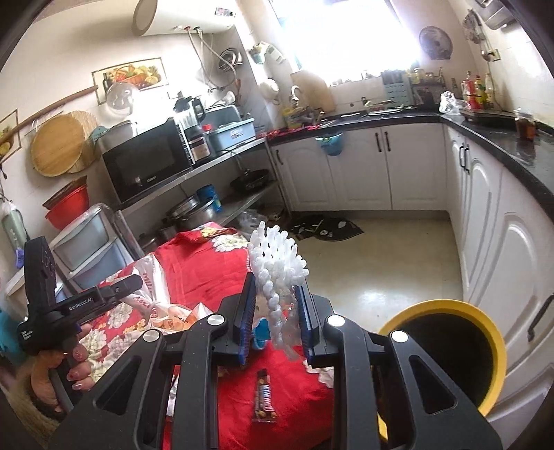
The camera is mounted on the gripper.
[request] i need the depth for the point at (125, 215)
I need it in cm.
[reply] 78.5
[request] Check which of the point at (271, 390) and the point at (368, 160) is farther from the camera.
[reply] point at (368, 160)
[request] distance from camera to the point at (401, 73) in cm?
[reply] 113.2
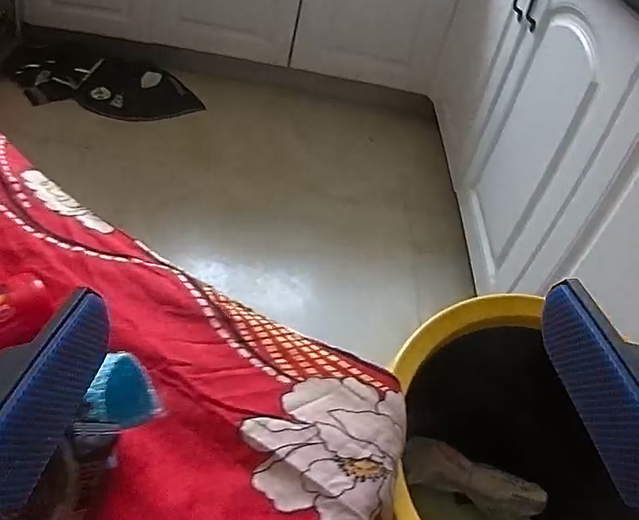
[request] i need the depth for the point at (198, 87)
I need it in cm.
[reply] 145.6
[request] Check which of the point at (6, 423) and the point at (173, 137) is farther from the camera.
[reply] point at (173, 137)
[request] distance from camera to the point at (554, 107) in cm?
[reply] 76.8
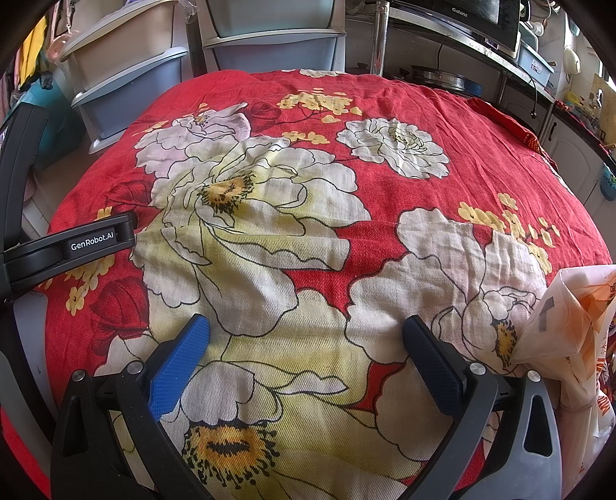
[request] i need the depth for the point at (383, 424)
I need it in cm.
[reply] 7.9
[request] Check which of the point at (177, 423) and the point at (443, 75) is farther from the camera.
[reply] point at (443, 75)
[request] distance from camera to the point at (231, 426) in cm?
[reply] 7.8
